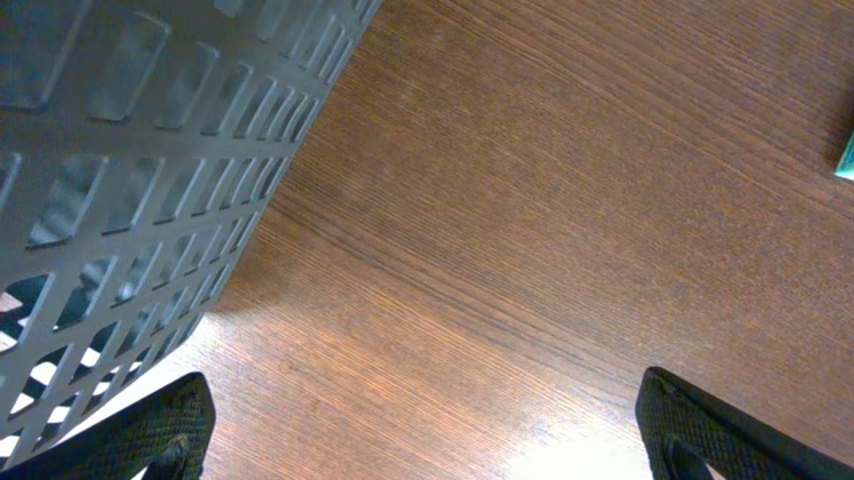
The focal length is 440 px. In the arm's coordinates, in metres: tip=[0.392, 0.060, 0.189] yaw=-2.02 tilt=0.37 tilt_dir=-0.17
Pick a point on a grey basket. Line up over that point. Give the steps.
Grey basket: pixel (164, 92)
Spot straight below the gripper: (457, 261)
Error right in the image ≈ -0.073 m
Error up in the image ≈ 0.070 m
Image right, in the arm's axes = (cos(yaw), sin(yaw)) = (cos(-2.02), sin(-2.02)) = (-0.434, -0.901)
Image up, in the arm's axes = (-sin(yaw), cos(yaw)) = (0.901, -0.434)
Move = error right × image right + error up × image up = -0.073 × (-0.434, -0.901) + 0.070 × (0.901, -0.434) = (0.095, 0.035) m
Target = tip + move = (0.392, 0.060) + (0.095, 0.035) = (0.487, 0.095) m
Distance to move = √(0.095² + 0.035²) = 0.101 m
Lined up before the move (within 0.02 m)? 0.101 ≥ 0.02, so no
